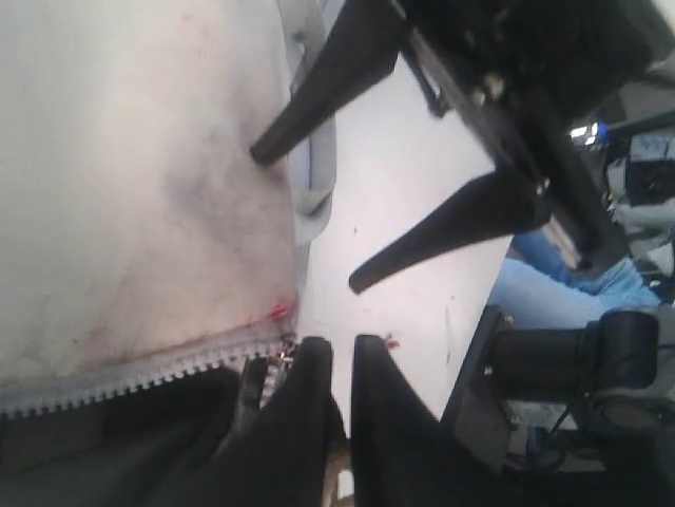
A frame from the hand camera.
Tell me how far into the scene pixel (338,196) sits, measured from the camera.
Approx. 420 mm

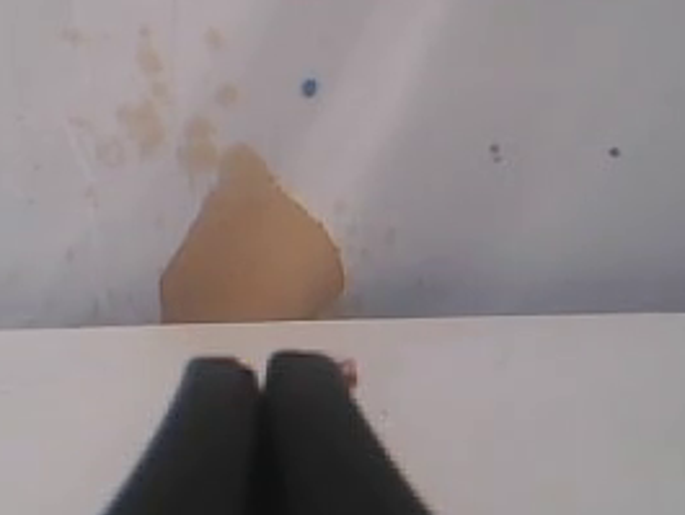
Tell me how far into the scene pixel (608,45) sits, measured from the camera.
Approx. 765 mm

